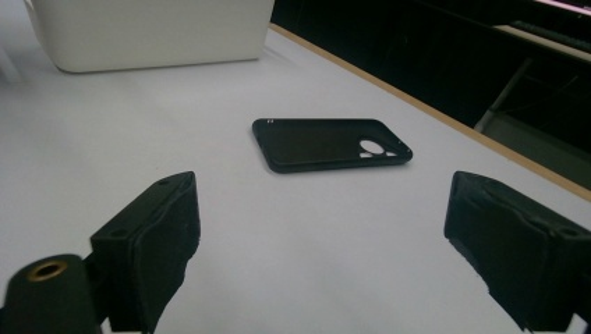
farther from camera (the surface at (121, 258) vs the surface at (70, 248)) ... surface at (70, 248)
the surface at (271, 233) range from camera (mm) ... 217
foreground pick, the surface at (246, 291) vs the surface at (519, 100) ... surface at (246, 291)
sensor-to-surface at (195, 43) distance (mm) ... 381
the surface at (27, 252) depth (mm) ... 166
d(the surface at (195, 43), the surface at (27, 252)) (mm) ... 297
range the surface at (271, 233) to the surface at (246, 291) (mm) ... 48
